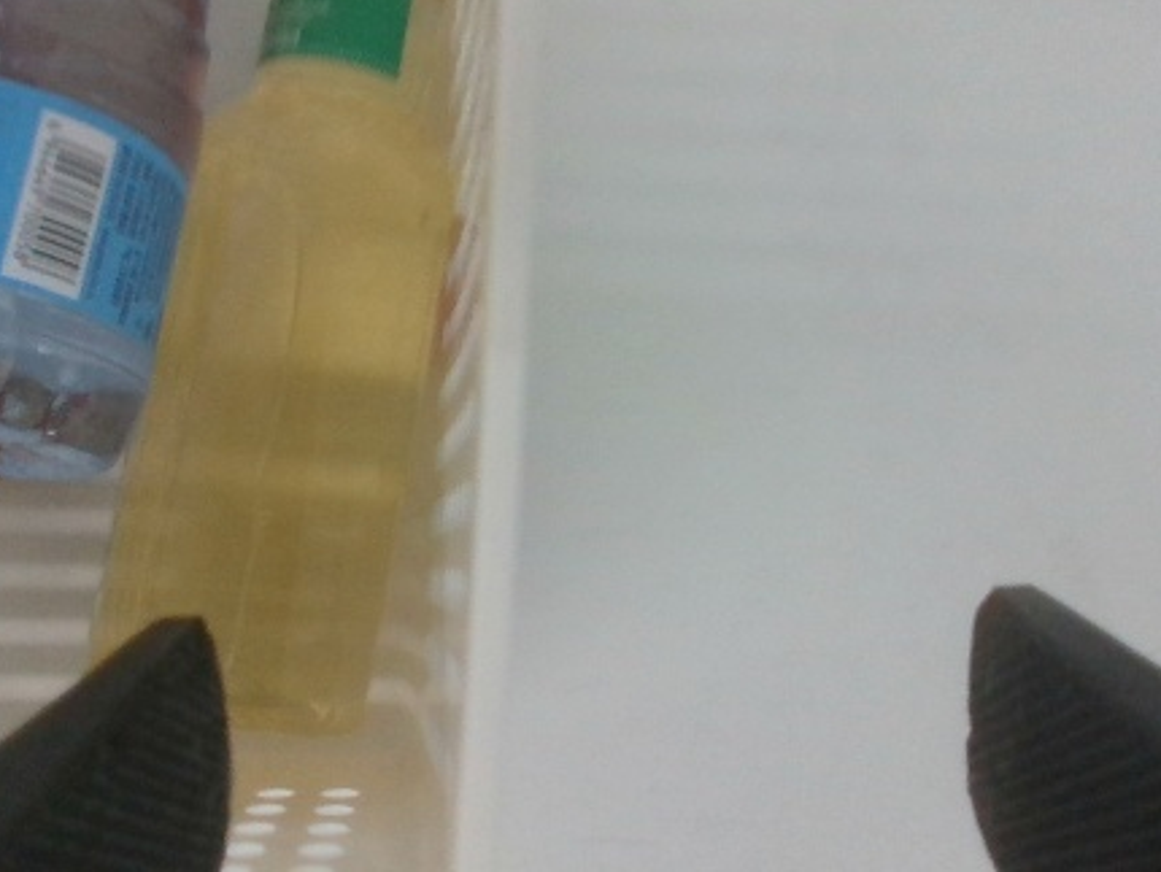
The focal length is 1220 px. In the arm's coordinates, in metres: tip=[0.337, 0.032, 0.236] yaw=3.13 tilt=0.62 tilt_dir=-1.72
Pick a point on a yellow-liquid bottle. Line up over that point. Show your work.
Yellow-liquid bottle: at (284, 360)
Going straight down, the gripper lands at: (522, 683)
Gap right in the picture ≈ -0.050 m
Gap up in the picture ≈ 0.066 m
Picture right, in the arm's axes = (cos(yaw), sin(yaw)) = (cos(3.13), sin(3.13)) = (-1.000, 0.012)
Picture up, in the arm's axes = (-sin(yaw), cos(yaw)) = (-0.012, -1.000)
Move = gap right · picture right + gap up · picture up = -0.050 · (-1.000, 0.012) + 0.066 · (-0.012, -1.000) = (0.049, -0.067) m
Target = tip + move = (0.337, 0.032) + (0.049, -0.067) = (0.386, -0.035) m
Distance to move = √(0.049² + (-0.067)²) = 0.083 m
Lined up before the move (within 0.02 m)? 0.083 ≥ 0.02, so no
